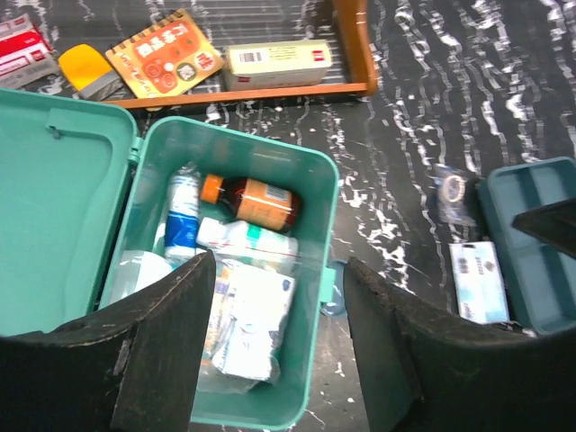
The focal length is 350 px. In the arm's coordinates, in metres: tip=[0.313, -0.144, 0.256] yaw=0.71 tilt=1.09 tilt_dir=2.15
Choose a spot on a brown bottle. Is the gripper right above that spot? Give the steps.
Brown bottle: pixel (263, 204)
Spot straight below the gripper: (234, 277)
Offset right in the image ≈ 0.029 m
Offset up in the image ≈ 0.074 m
Image right, in the arm's axes = (cos(yaw), sin(yaw)) = (cos(0.71), sin(0.71)) = (0.758, 0.652)
Image up, in the arm's axes = (-sin(yaw), cos(yaw)) = (-0.652, 0.758)
Move = offset right × image right + offset up × image up = 0.029 × (0.758, 0.652) + 0.074 × (-0.652, 0.758) = (-0.026, 0.075) m
New position = tip + move = (0.313, -0.144) + (-0.026, 0.075) = (0.287, -0.069) m
Distance to move = √((-0.026)² + 0.075²) = 0.079 m
Lined up (within 0.02 m)? 0.079 ≥ 0.02, so no
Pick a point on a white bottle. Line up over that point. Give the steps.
White bottle: pixel (263, 247)
Spot straight below the gripper: (234, 277)
Offset right in the image ≈ 0.030 m
Offset up in the image ≈ 0.030 m
Image right, in the arm's axes = (cos(yaw), sin(yaw)) = (cos(0.71), sin(0.71)) = (0.758, 0.652)
Image up, in the arm's axes = (-sin(yaw), cos(yaw)) = (-0.652, 0.758)
Move = offset right × image right + offset up × image up = 0.030 × (0.758, 0.652) + 0.030 × (-0.652, 0.758) = (0.003, 0.042) m
New position = tip + move = (0.313, -0.144) + (0.003, 0.042) = (0.316, -0.102) m
Distance to move = √(0.003² + 0.042²) = 0.042 m
Lined up to begin with (within 0.02 m)? 0.042 ≥ 0.02, so no
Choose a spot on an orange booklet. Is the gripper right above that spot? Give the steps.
Orange booklet: pixel (168, 58)
Spot straight below the gripper: (234, 277)
Offset right in the image ≈ -0.076 m
Offset up in the image ≈ 0.245 m
Image right, in the arm's axes = (cos(yaw), sin(yaw)) = (cos(0.71), sin(0.71)) = (0.758, 0.652)
Image up, in the arm's axes = (-sin(yaw), cos(yaw)) = (-0.652, 0.758)
Move = offset right × image right + offset up × image up = -0.076 × (0.758, 0.652) + 0.245 × (-0.652, 0.758) = (-0.217, 0.136) m
New position = tip + move = (0.313, -0.144) + (-0.217, 0.136) = (0.096, -0.008) m
Distance to move = √((-0.217)² + 0.136²) = 0.256 m
Lined up (within 0.02 m)? 0.256 ≥ 0.02, so no
